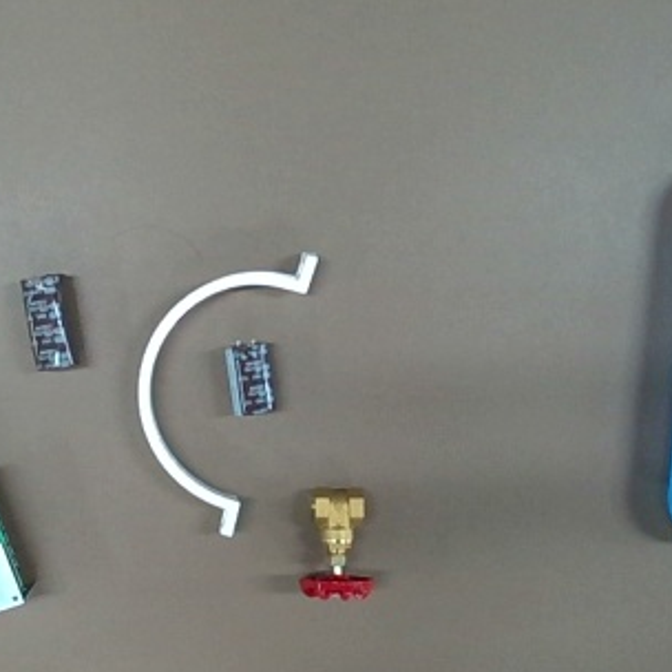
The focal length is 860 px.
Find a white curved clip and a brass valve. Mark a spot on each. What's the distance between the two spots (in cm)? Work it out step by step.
White curved clip: pixel (253, 279), depth ~ 56.3 cm
Brass valve: pixel (337, 507), depth ~ 58.4 cm
Difference across the image ~ 16.2 cm
Depth difference = 58.4 - 56.3 = 2.1 cm
Straight-line distance = sqrt(difference across the image**2 + depth difference**2) = sqrt(16.2**2 + 2.1**2) = 16.3 cm
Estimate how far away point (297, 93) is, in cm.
57.1
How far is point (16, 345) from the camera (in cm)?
58.8
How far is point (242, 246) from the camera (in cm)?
58.4
